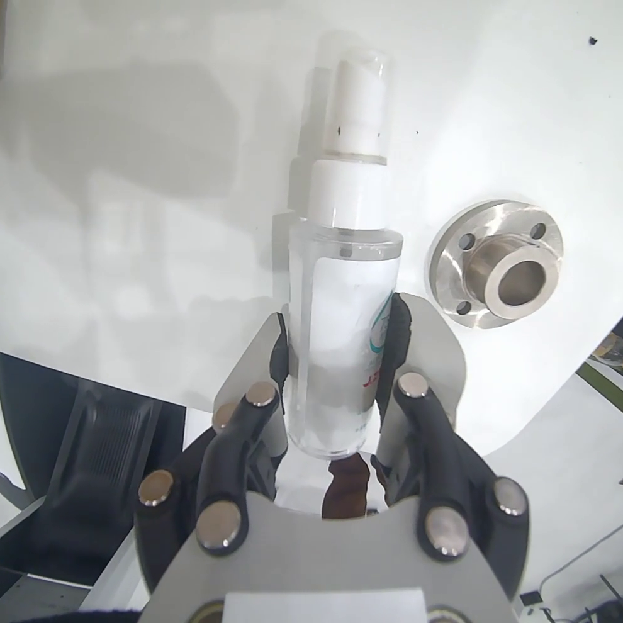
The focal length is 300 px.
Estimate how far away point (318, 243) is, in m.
0.09
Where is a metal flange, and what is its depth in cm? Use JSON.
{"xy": [494, 266], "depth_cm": 10.9}
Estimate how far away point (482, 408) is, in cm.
17.3
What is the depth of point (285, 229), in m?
0.12
